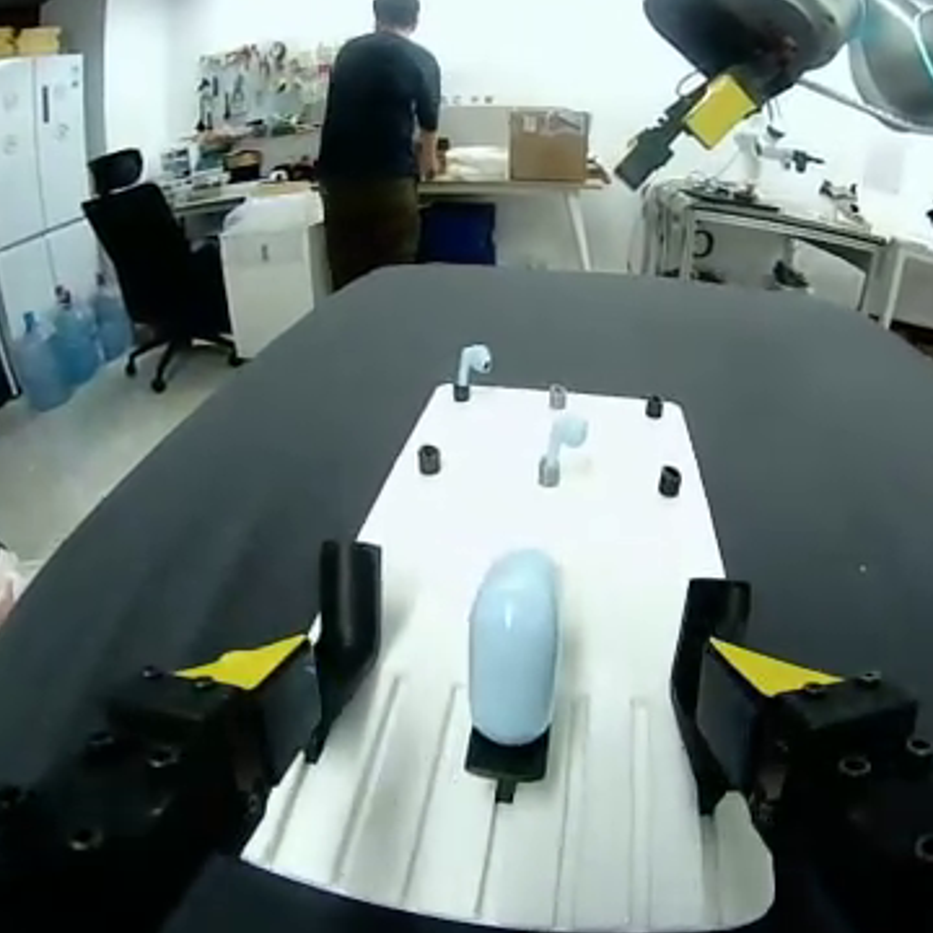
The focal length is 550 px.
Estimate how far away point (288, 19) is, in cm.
234.6
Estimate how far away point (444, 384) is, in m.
0.381
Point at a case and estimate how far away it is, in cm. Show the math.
Location: (517, 644)
Edge pixels: (467, 646), (558, 646)
Apparent size = 558 - 467 = 91 px
Physical size ~ 2.2 cm
Depth = focal length * physical size / apparent size = 550 * 2.2 / 91 = 13.3 cm
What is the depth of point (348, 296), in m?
0.573
